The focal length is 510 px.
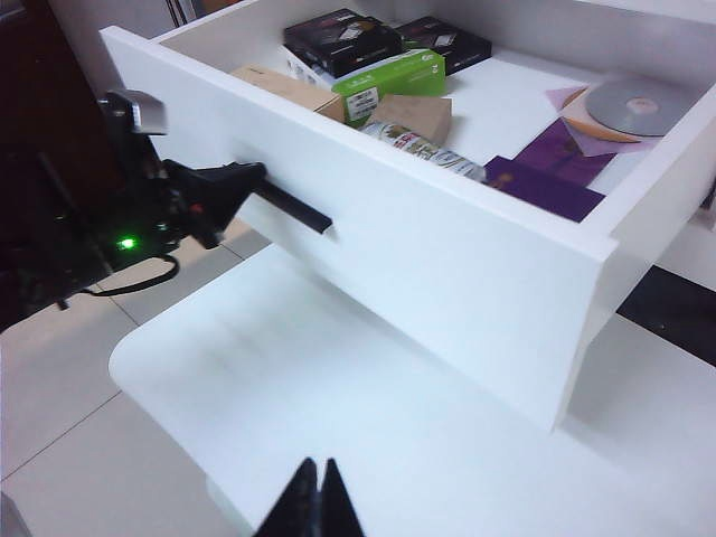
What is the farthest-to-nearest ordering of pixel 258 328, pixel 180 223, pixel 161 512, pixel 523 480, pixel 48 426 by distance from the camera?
pixel 48 426, pixel 161 512, pixel 258 328, pixel 523 480, pixel 180 223

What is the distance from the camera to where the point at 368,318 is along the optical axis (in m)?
0.624

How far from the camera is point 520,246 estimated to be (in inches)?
11.45

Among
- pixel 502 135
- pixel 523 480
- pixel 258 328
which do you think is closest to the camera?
pixel 523 480

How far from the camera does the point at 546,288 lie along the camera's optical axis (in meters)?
0.296

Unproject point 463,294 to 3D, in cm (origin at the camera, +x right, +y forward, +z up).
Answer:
(7.0, 36.0, -2.0)

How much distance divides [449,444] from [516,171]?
0.909ft

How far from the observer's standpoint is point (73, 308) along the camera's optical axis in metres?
1.788

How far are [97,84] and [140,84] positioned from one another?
6.130 feet

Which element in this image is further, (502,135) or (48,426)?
(48,426)

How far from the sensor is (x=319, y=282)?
0.675m

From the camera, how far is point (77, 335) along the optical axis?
1.691 metres

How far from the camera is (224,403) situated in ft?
1.835

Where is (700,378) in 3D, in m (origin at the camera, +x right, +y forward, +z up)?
(0.346, 0.525, -0.115)

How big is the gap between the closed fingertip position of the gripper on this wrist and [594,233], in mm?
224

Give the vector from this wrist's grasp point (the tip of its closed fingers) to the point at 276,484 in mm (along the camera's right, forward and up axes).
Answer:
(-75, 395, -172)

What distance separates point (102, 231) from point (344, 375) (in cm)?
29.2

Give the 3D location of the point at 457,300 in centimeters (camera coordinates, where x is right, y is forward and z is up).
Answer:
(6.8, 37.1, -2.5)

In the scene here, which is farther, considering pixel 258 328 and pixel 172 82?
pixel 258 328

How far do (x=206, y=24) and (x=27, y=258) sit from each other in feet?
1.212

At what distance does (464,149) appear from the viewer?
53.8 centimetres

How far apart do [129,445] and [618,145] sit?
140.5 cm

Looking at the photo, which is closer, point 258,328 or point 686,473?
point 686,473

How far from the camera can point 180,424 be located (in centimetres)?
54.7

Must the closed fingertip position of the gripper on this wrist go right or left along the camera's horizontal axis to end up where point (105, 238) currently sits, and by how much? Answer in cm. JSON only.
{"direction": "left", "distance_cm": 19.2}

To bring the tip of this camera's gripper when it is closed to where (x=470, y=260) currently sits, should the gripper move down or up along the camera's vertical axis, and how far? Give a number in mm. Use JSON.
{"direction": "up", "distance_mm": 41}

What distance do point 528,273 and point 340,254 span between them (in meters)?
0.202
